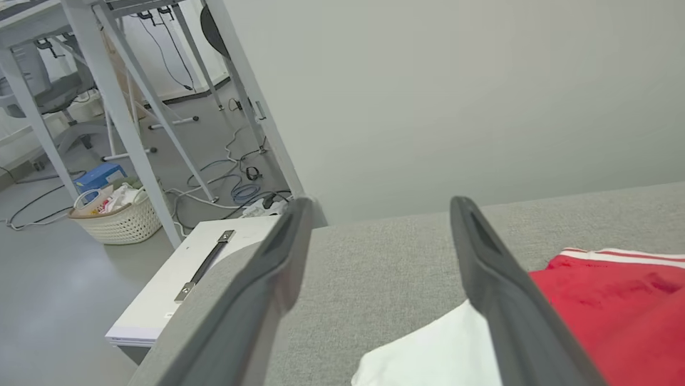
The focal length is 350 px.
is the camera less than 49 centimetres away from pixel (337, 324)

yes

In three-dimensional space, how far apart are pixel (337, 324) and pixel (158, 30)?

That's roughly 259.8 centimetres.

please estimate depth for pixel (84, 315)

Pixel (84, 315) sits about 103.6 centimetres away.

